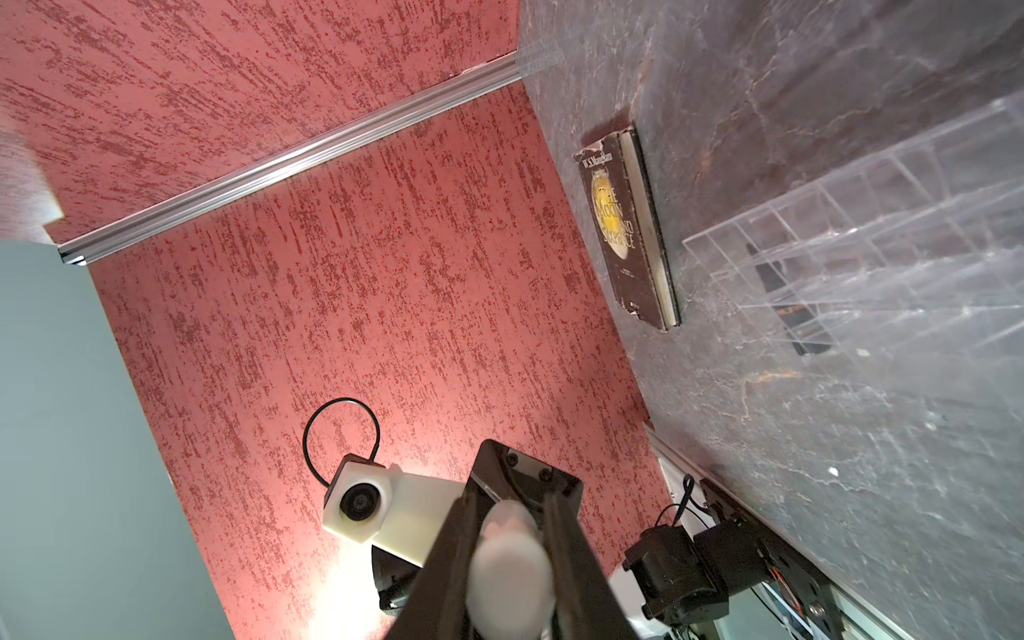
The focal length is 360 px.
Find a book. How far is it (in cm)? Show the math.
Location: (616, 188)
Edges: (603, 138), (659, 330)
Apparent size = sqrt((659 - 603)**2 + (330 - 138)**2) = 200 px
Physical size ~ 21.7 cm
Distance = focal length * physical size / apparent size = 360 * 21.7 / 200 = 39.1 cm
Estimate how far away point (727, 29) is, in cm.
22.2
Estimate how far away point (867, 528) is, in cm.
26.4
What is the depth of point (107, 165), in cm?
54.8
